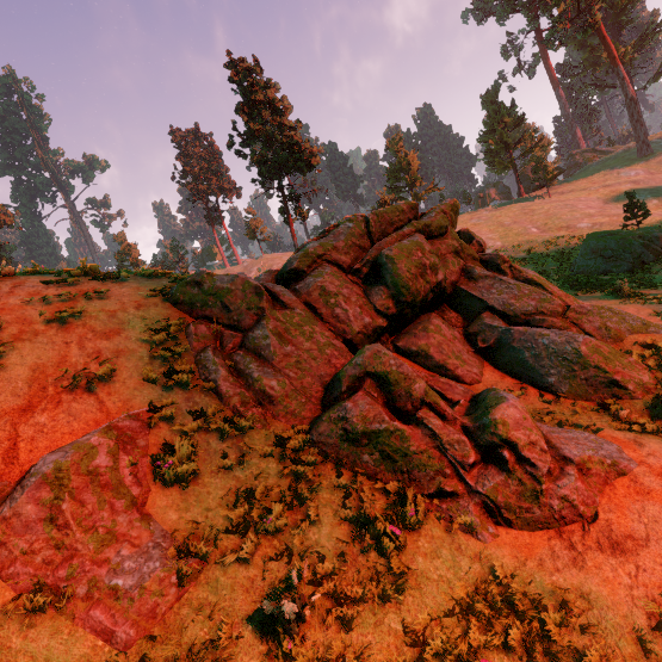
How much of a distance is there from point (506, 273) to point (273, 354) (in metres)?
9.19

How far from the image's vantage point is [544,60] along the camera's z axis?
217 feet

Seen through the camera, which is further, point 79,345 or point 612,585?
point 79,345

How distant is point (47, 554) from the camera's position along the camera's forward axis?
452 cm

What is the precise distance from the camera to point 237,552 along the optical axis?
5.00 metres

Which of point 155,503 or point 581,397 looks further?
point 581,397

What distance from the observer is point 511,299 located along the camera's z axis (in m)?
10.4

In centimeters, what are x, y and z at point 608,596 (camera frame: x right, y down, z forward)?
(351, 336, 466)

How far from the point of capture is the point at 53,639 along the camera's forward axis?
4.16 meters

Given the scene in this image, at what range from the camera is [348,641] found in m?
4.41

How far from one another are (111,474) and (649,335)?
38.1ft

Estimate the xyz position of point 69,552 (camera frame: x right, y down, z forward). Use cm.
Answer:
(-304, 259, 455)

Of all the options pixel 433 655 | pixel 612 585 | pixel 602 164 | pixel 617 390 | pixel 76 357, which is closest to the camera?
pixel 433 655

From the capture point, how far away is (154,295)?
867 centimetres

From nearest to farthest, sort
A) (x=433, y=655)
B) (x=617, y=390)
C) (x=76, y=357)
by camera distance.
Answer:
1. (x=433, y=655)
2. (x=76, y=357)
3. (x=617, y=390)

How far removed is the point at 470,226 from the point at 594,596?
4500 centimetres

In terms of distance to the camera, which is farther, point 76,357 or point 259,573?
point 76,357

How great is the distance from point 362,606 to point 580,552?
3134 mm

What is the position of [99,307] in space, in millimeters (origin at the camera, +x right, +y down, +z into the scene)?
(-4614, -478, 7819)

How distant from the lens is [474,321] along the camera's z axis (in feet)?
34.0

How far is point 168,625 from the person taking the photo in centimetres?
441

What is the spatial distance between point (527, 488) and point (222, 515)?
451 cm

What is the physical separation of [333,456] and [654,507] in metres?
4.78
